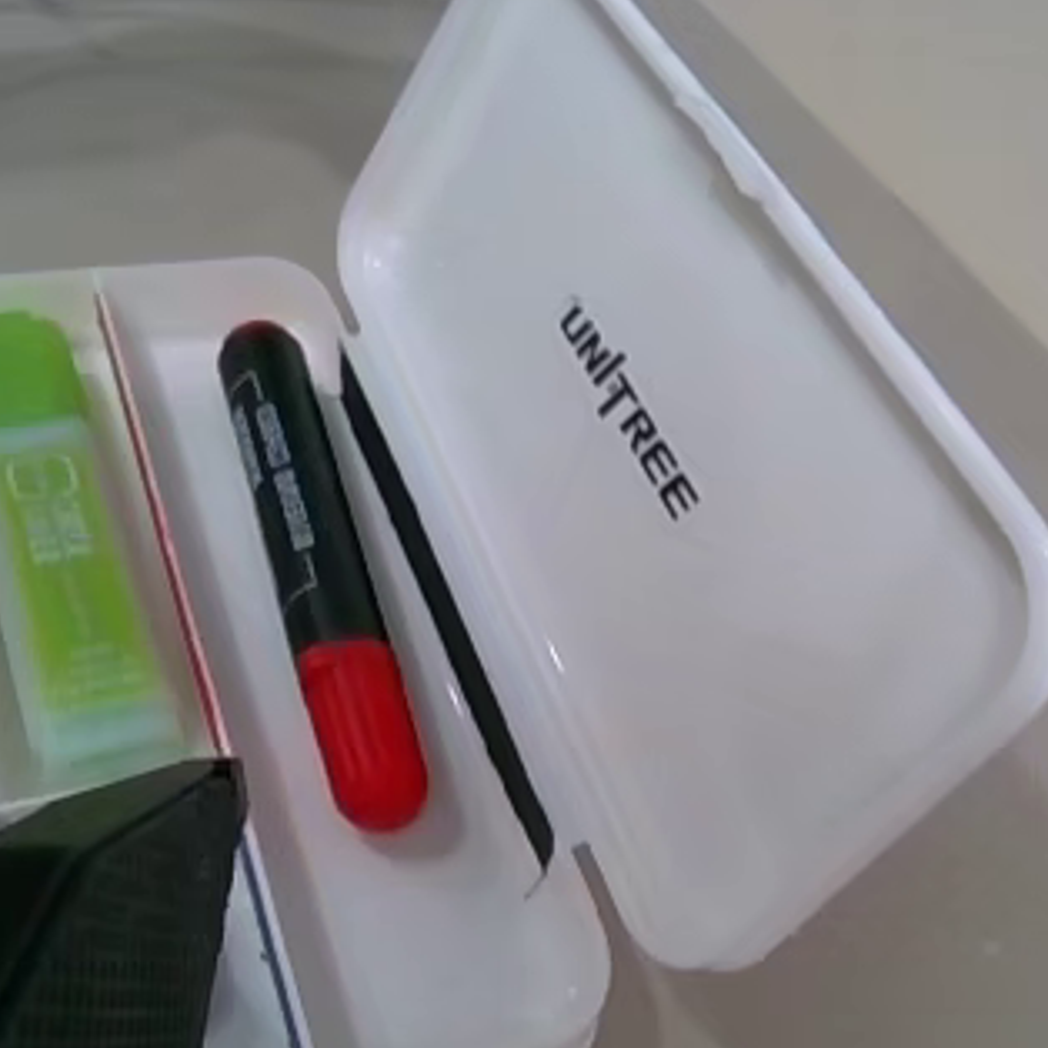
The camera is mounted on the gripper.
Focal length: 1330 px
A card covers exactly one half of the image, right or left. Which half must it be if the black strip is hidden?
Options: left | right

left

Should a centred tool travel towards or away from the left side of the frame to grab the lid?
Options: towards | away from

away from

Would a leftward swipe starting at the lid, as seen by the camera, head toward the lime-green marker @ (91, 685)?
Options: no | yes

yes

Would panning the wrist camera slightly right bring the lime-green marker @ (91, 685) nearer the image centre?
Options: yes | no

no

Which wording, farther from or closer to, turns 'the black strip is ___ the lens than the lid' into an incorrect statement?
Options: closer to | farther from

closer to

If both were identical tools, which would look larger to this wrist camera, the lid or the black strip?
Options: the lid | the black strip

the lid

